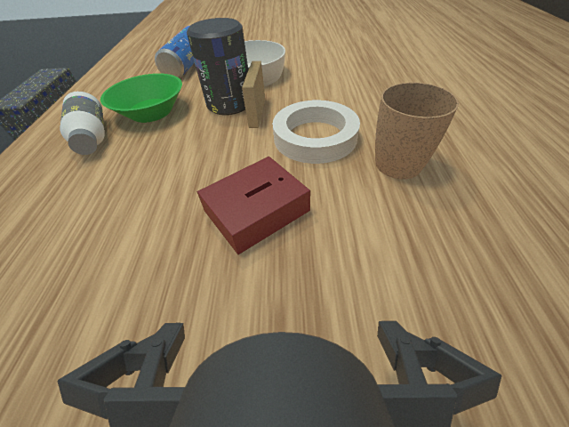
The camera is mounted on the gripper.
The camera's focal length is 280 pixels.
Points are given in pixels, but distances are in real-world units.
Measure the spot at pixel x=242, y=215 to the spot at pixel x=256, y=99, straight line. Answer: 20.3 cm
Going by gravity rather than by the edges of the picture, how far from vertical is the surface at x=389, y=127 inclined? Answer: 3 degrees
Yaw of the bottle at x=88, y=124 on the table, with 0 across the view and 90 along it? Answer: 65 degrees
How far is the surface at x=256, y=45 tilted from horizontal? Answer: 82 degrees
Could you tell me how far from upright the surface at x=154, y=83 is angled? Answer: 39 degrees
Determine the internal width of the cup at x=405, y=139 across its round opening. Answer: 6.8 cm
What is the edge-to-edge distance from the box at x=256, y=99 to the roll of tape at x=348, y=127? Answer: 2.8 cm
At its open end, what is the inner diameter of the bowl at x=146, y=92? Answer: 11.0 cm
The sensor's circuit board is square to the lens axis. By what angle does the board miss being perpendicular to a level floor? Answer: 49 degrees
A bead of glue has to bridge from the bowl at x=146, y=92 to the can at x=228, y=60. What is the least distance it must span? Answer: 2.9 cm
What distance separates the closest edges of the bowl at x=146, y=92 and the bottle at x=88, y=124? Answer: 0.7 cm
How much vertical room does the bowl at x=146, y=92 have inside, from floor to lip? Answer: 2.9 cm
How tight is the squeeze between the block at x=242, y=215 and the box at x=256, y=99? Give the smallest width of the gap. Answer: 10.7 cm
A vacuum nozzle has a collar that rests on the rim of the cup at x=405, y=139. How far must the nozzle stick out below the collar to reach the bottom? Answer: 7.7 cm
